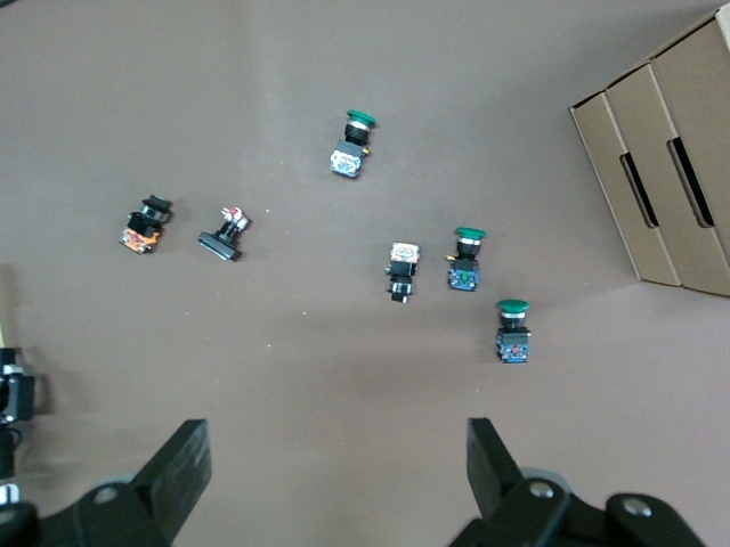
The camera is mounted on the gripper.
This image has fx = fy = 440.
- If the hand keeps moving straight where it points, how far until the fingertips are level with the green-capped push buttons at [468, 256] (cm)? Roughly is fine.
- 40 centimetres along the approach axis.
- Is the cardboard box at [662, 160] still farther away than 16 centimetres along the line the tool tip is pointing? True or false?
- true
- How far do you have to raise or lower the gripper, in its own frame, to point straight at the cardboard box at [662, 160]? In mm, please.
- It's 140 millimetres up.
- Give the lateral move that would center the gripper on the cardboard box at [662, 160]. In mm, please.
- 297 millimetres right, more or less.
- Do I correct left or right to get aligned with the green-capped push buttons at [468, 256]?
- The answer is right.
